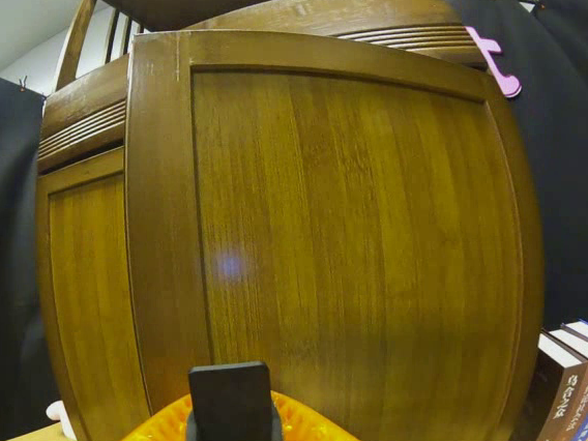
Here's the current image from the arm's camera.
Estimate depth: the surface at x=276, y=170.
Answer: 16.3 centimetres
From the camera, how far is the surface at x=20, y=204?
Answer: 90.2 centimetres
Let me know the depth of the surface at x=145, y=370.
Answer: 13.6 centimetres
Which of the surface at x=434, y=391 and the surface at x=71, y=347 is the camera farther from?
Answer: The surface at x=71, y=347
